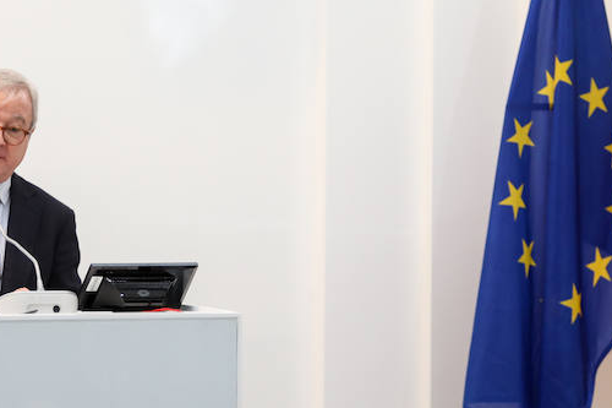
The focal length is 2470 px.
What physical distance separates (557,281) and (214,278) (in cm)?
113

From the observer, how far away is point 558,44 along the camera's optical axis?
7.52 meters

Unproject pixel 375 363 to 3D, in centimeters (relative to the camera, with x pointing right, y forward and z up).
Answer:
(22, 793, -51)

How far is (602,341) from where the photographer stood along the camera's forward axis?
7.45 meters

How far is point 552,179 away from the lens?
7.44m

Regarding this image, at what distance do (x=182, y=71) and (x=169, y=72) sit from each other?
48 millimetres

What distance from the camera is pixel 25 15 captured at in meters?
7.43

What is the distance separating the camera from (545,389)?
7.45m

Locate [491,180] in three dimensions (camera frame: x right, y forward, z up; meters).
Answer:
(0.60, 8.02, 0.08)

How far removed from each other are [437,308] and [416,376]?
242 millimetres

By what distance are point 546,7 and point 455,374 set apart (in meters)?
1.25

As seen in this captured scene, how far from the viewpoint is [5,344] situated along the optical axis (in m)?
4.12

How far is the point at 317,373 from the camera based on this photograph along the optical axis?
7.94 m

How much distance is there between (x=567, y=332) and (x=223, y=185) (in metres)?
1.20

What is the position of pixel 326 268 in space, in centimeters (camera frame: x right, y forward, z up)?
(6, 785, -21)

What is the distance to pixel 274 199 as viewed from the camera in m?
7.91

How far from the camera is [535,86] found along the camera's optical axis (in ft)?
25.0

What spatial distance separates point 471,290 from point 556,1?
1022 mm
